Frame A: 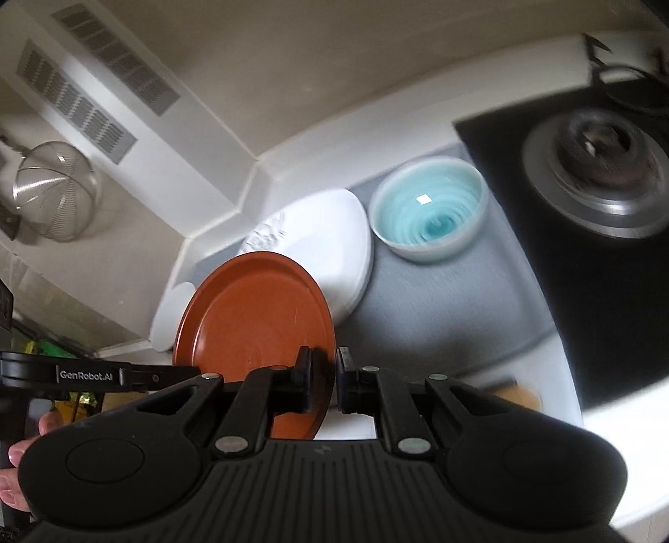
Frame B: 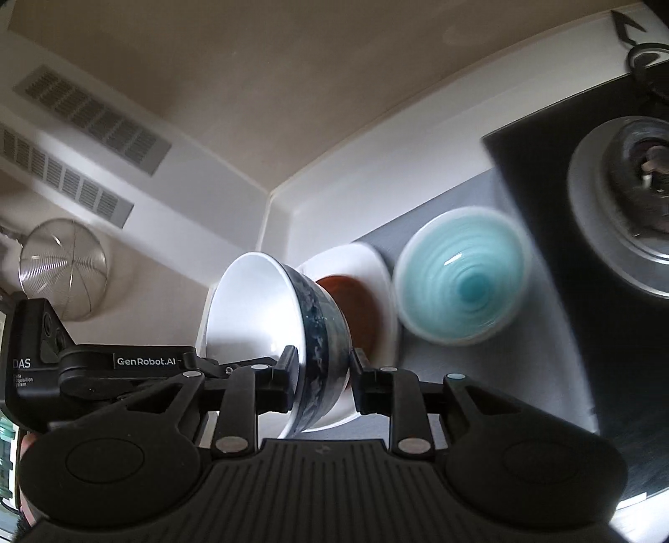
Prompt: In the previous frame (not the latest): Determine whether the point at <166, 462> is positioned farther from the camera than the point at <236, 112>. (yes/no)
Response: No.

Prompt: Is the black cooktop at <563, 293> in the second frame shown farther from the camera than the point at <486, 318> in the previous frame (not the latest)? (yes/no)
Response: No.

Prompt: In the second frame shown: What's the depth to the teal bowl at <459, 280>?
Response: 27.5cm.

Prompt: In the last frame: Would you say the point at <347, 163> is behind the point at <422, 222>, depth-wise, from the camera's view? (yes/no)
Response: Yes.

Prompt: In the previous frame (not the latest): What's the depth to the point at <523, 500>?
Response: 3.4cm.

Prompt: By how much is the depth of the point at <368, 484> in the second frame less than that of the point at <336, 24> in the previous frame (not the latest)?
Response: 31.7cm.

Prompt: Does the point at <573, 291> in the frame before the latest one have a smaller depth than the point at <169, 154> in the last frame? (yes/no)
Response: Yes.

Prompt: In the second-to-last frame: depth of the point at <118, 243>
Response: 44.7cm.

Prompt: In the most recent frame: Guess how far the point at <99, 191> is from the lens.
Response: 36.6cm.

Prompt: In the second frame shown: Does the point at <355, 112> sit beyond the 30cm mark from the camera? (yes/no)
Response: Yes.

